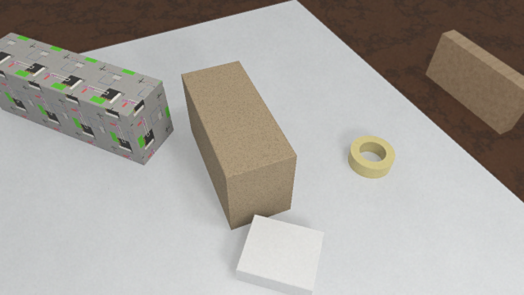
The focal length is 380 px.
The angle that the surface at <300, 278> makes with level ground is 0 degrees.
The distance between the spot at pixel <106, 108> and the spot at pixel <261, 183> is 19 cm.
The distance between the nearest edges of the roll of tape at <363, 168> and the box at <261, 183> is 9 cm.
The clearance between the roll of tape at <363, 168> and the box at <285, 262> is 11 cm.
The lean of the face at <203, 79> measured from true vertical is 90 degrees.
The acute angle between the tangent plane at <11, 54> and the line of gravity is 90 degrees.
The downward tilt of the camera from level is 49 degrees.
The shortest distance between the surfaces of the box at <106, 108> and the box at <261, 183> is 2 cm.
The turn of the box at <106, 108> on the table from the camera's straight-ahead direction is 67 degrees.
